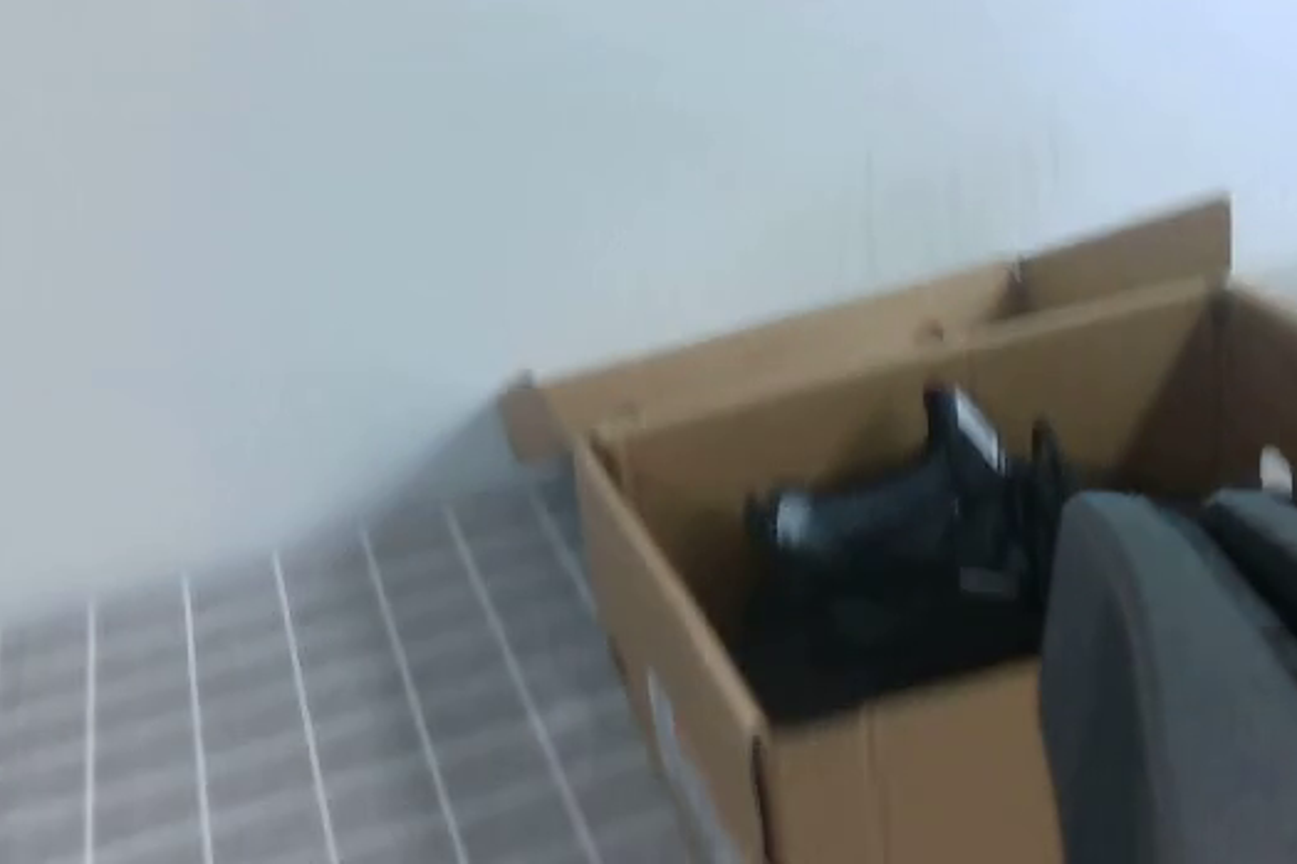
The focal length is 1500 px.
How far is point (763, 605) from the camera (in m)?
0.614
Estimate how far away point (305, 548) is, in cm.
81.1
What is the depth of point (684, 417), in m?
0.641
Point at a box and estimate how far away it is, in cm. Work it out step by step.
Position in the image: (1186, 243)
Edge pixels: (505, 426), (1228, 238)
Span in the image = sqrt((1228 - 505)^2 + (426 - 238)^2) = 747 px
Actual span ≈ 38.4 cm
Distance from the camera = focal length * actual span / span in the image = 1500 * 38.4 / 747 = 77.1 cm
